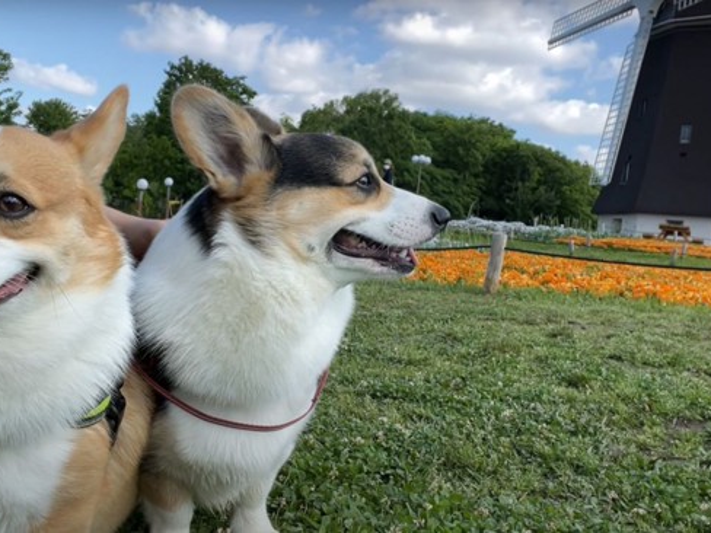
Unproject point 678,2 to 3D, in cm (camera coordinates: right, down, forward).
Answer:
(1348, -1105, 2877)

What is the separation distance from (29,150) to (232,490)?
1180mm

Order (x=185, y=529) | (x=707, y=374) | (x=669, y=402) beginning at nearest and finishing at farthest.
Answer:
(x=185, y=529)
(x=669, y=402)
(x=707, y=374)

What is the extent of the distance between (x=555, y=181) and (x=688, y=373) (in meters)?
51.5

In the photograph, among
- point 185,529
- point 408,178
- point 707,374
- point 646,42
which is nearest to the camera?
point 185,529

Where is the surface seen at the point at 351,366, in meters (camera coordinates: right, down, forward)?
(-0.03, 0.68, 4.68)

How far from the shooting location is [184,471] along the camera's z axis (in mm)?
2048

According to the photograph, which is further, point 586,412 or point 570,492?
point 586,412

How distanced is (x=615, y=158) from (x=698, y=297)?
80.3ft

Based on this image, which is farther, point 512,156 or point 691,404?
point 512,156

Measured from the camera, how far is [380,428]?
3.43 metres

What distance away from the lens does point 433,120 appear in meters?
60.5

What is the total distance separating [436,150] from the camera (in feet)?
177

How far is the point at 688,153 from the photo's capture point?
29.4 metres

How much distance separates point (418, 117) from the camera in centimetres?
5933

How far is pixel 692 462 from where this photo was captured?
10.7 feet

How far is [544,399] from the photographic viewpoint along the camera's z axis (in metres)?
4.02

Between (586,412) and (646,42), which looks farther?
(646,42)

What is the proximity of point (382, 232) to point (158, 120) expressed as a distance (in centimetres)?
3722

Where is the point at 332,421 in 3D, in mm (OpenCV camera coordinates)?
(-117, 798, 3526)

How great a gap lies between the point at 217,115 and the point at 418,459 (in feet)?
5.75

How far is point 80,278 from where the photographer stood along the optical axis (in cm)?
161

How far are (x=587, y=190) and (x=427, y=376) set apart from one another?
57.2 metres
